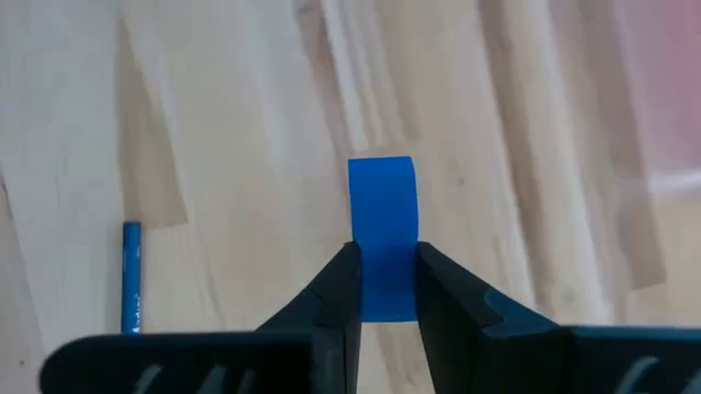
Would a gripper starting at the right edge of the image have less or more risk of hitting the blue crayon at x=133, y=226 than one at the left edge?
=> less
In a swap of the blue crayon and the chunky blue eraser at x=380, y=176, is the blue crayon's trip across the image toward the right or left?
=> right
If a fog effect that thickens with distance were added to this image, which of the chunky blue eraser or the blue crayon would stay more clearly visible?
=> the chunky blue eraser
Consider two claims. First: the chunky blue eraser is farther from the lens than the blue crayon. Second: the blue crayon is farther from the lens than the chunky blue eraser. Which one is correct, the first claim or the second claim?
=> the second claim
